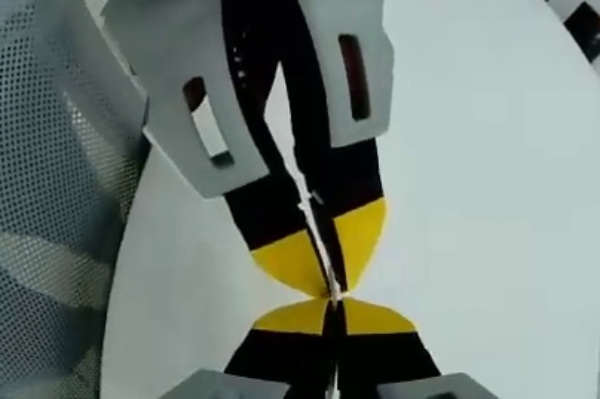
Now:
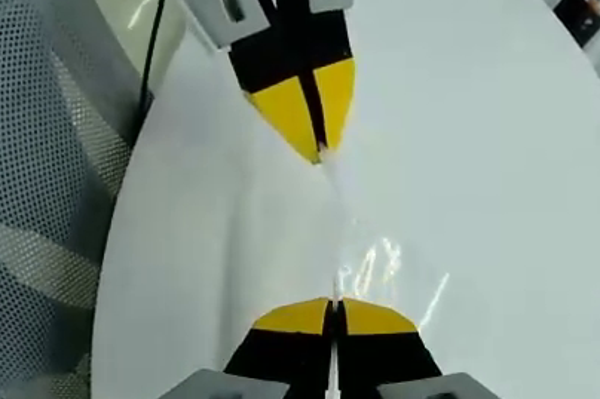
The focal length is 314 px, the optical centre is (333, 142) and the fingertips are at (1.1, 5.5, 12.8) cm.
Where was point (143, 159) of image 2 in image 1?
[154, 174]
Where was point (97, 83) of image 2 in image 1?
[104, 108]
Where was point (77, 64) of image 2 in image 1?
[82, 94]
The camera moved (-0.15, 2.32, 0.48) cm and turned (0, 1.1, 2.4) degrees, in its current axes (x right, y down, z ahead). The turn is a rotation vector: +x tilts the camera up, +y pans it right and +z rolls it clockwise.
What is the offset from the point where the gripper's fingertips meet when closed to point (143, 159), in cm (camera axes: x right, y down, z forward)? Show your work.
In image 1: (154, 174)
Lens distortion: too large to triangulate
Estimated depth ~ 19.2 cm
Right of the camera ~ -13.4 cm
Down from the camera ~ 1.2 cm
From the fingertips = (right, down, depth) - fingertips = (-13.4, 1.2, 19.2) - (1.1, 5.5, 12.8) = (-14.5, -4.3, 6.4) cm
Is that point where the fingertips would close? no
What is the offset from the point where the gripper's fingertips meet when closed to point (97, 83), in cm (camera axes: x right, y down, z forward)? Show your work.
In image 1: (104, 108)
Lens distortion: too large to triangulate
Estimated depth ~ 17.6 cm
Right of the camera ~ -17.0 cm
Down from the camera ~ -4.2 cm
From the fingertips = (right, down, depth) - fingertips = (-17.0, -4.2, 17.6) - (1.1, 5.5, 12.8) = (-18.1, -9.7, 4.8) cm
Is that point where the fingertips would close? no
